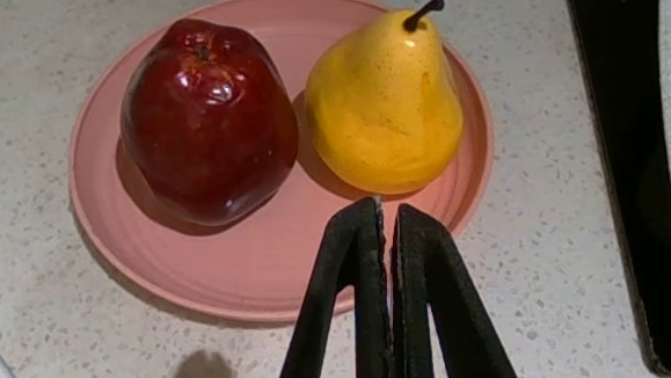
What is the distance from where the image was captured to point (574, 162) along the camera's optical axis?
0.37 metres

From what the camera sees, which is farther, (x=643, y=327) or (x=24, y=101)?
(x=24, y=101)

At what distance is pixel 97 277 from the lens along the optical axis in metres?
0.33

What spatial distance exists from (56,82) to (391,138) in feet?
0.66

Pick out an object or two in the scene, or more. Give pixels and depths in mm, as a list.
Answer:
- yellow pear (383, 108): 304 mm
- red apple (209, 121): 285 mm
- pink plate (211, 264): 327 mm

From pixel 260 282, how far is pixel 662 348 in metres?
0.17

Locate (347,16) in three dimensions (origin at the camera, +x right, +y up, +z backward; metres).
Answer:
(0.005, 0.090, -0.411)

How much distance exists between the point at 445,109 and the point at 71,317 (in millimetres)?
182

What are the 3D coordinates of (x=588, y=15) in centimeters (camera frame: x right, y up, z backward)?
(13.9, 9.5, -43.2)

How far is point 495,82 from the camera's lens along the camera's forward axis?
407 millimetres

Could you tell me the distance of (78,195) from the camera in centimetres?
32.8

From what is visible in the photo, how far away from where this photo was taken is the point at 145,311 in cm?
32.0

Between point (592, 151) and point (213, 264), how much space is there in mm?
193

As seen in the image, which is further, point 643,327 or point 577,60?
point 577,60

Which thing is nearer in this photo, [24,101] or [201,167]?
[201,167]

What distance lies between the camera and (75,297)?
32.4 centimetres

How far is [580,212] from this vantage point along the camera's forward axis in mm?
354

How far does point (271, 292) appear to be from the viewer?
12.54 inches
